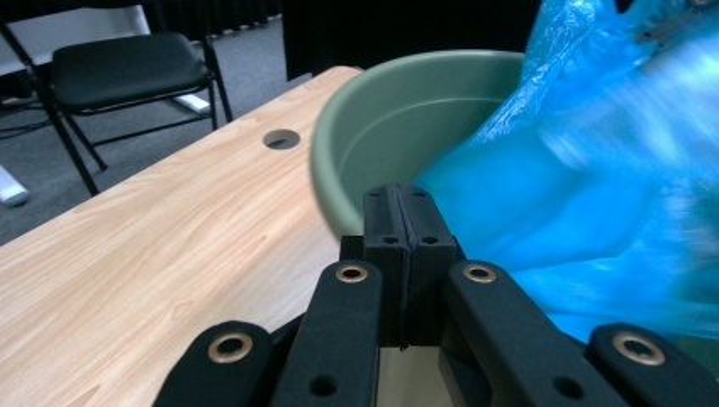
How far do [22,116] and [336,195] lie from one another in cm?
202.1

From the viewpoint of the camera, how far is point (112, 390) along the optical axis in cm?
26.2

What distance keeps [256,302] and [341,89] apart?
8.27 inches

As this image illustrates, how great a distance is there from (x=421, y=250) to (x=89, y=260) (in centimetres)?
37.6

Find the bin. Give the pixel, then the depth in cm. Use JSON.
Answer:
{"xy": [373, 119], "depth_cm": 21.8}

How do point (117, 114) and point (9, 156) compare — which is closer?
point (9, 156)

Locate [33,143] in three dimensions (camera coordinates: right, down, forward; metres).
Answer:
(-1.279, -0.238, 1.431)

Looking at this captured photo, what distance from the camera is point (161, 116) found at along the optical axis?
1.570 m

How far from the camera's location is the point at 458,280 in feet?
0.234

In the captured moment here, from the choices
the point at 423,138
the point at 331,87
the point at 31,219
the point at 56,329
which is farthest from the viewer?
the point at 31,219

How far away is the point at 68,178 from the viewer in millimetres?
1299

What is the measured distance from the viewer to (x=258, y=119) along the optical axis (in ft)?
1.744

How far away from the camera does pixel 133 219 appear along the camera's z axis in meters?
0.380

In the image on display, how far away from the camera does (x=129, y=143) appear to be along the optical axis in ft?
4.759

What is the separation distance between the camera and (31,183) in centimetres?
127.2

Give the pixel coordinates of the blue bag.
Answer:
(585, 170)

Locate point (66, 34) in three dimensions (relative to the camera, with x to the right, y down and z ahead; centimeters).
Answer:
(-110.6, -64.0, 138.1)

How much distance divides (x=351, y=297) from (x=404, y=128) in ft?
0.615

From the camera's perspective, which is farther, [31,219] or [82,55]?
[31,219]
